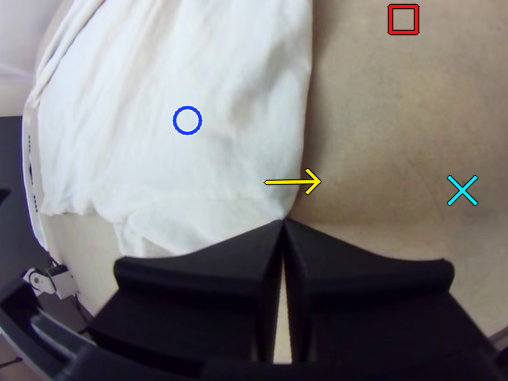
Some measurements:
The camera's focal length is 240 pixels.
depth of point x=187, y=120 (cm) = 13.9
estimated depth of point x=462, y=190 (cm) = 7.8
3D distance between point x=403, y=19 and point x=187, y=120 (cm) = 13.1
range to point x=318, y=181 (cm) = 11.0
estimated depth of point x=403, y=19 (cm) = 7.3
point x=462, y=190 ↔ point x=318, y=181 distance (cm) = 6.9
